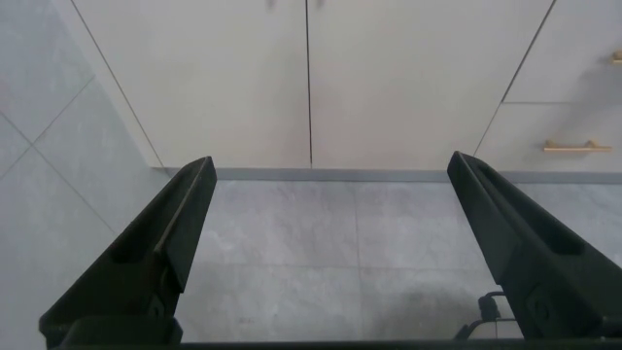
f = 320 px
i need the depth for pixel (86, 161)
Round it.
~64cm.

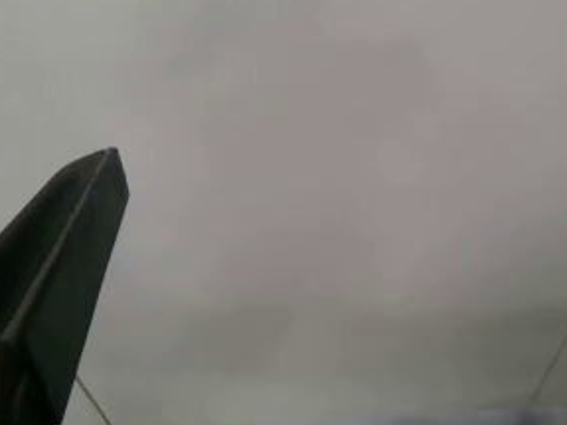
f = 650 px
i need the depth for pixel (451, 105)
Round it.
~31cm.

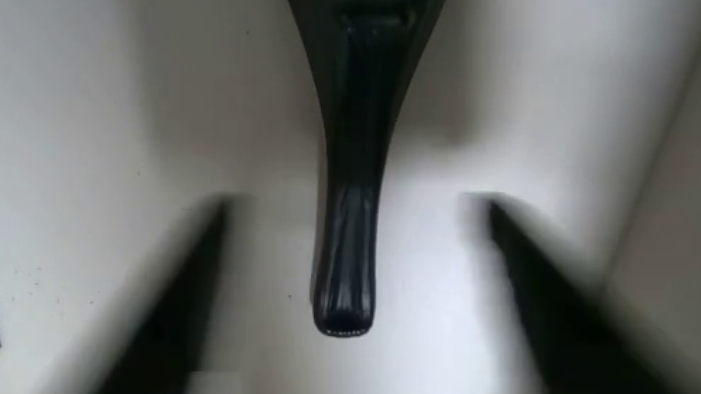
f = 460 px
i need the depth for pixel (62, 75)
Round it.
~15cm.

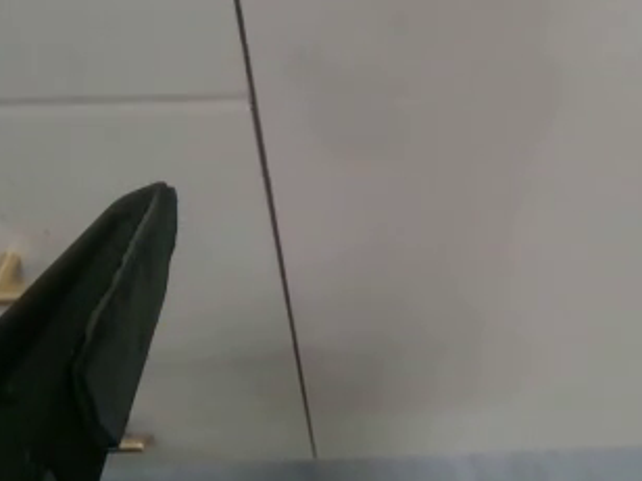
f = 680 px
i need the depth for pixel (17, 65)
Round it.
~32cm.

